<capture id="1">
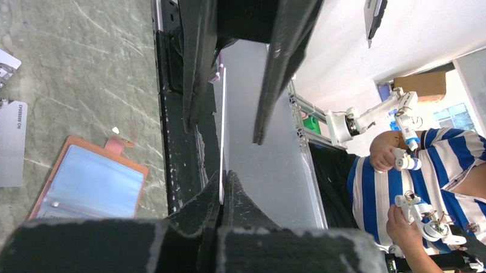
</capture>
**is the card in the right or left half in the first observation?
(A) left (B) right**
(A)

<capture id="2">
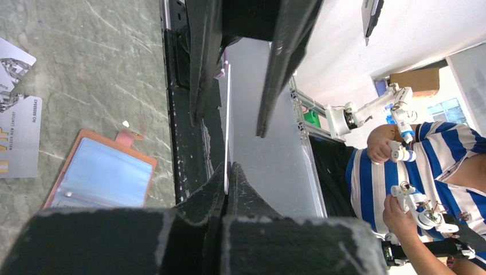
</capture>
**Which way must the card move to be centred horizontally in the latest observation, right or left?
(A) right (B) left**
(A)

